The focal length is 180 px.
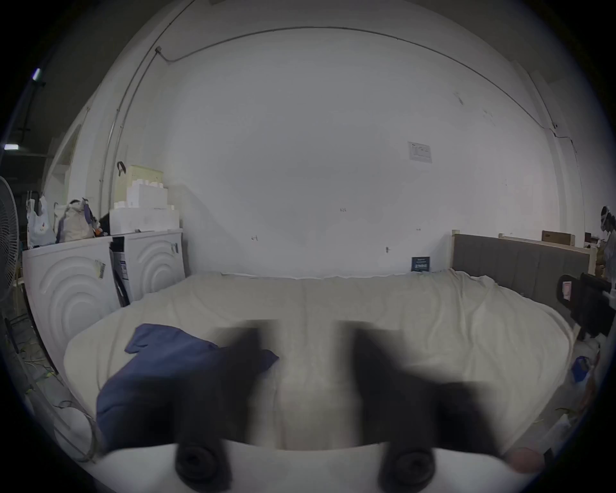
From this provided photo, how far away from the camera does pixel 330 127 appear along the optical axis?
1.18 meters

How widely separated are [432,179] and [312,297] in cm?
132.3

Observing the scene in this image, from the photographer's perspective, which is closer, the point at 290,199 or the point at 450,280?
the point at 450,280

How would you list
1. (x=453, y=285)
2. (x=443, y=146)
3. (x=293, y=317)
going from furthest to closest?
(x=443, y=146) → (x=453, y=285) → (x=293, y=317)

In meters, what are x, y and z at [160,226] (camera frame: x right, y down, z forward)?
(-1.034, -0.146, 0.992)

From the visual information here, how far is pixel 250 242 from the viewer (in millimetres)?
1304

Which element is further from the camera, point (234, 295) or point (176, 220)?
point (176, 220)

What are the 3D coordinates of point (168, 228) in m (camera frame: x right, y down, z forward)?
(-1.034, -0.143, 1.089)

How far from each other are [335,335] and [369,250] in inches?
34.30

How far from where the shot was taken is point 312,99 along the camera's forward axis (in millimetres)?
1153

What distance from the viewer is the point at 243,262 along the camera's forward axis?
4.336 feet

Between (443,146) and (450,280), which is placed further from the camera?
(443,146)

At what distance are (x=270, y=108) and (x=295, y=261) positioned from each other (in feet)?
4.09

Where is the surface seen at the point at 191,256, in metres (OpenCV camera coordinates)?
(-0.987, 0.081, 1.338)

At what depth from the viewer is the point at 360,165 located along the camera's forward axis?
47.80 inches

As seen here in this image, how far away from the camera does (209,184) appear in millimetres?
1266

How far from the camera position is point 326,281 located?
3.577ft

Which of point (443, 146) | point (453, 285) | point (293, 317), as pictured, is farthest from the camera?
point (443, 146)

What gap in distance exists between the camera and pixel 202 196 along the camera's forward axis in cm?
127.9

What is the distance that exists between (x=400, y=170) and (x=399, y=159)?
0.327ft

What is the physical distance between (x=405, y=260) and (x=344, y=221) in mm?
568

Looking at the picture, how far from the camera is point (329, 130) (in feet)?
3.90

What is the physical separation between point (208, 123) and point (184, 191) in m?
0.64
